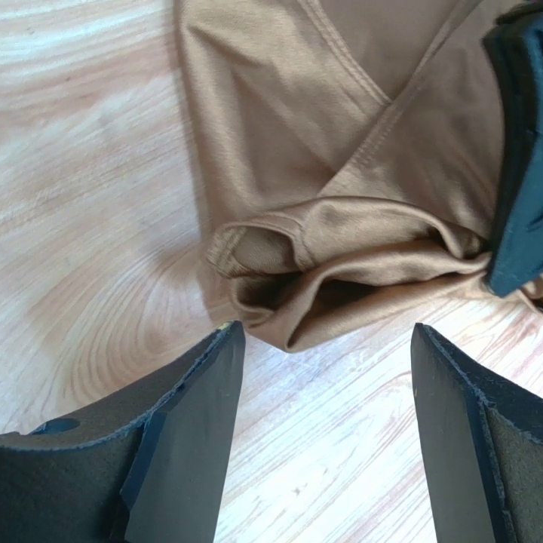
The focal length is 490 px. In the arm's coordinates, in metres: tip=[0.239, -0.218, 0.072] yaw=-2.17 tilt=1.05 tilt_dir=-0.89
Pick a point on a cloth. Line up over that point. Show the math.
Cloth: at (344, 95)
Going straight down, the gripper lands at: (281, 336)
Offset right in the image ~ 0.037 m
Offset up in the image ~ 0.112 m
Image right, in the arm's axes = (cos(yaw), sin(yaw)) = (cos(-2.17), sin(-2.17)) = (-0.564, -0.826)
Image up, in the arm's axes = (-sin(yaw), cos(yaw)) = (0.826, -0.564)
Move = offset right * image right + offset up * image up = 0.037 * (-0.564, -0.826) + 0.112 * (0.826, -0.564) = (0.072, -0.094) m
Goal = tip + move = (0.239, -0.218) + (0.072, -0.094) = (0.311, -0.312) m
Length of the move = sqrt(0.072**2 + (-0.094)**2) = 0.118 m
Lined up before moving (within 0.02 m)? 0.118 >= 0.02, so no
